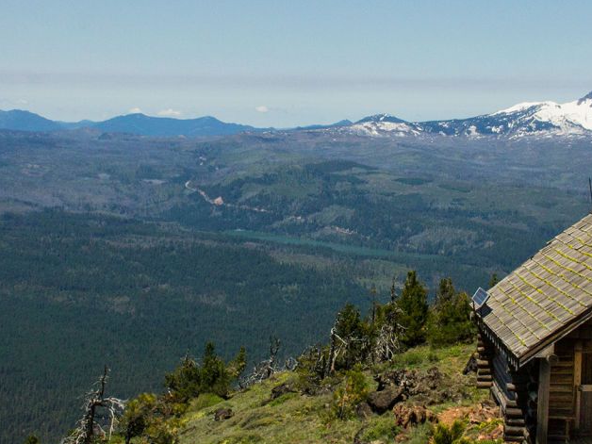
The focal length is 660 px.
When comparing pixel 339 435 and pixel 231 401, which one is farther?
pixel 231 401

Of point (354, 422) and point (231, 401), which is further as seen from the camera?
point (231, 401)

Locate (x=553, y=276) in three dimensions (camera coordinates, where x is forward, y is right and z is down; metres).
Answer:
(23.56, 9.51, 2.04)

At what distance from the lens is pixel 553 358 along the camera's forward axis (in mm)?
19533

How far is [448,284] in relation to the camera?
197ft

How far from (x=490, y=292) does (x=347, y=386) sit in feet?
25.5

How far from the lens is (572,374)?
2087 centimetres

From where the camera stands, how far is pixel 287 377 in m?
56.6

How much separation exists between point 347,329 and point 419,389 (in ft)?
77.5

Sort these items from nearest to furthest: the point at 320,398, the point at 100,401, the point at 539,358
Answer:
1. the point at 539,358
2. the point at 320,398
3. the point at 100,401

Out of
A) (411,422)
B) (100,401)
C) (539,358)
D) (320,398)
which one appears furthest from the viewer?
(100,401)

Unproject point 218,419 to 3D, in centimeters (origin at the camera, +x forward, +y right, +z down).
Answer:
(4534, -498, 1311)

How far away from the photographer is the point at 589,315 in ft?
62.1

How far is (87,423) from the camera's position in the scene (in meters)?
53.3

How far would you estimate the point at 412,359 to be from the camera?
43.5 meters

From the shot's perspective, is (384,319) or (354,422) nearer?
(354,422)

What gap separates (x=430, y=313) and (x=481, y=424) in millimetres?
32161

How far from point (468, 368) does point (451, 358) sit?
7.21 m

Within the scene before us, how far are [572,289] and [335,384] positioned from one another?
22.9 m

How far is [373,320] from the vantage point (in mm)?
56590

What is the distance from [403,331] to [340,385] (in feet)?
64.6

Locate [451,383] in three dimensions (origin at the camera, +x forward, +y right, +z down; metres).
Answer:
(30.11, 7.17, 7.40)

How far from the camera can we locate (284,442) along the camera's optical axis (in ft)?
97.3
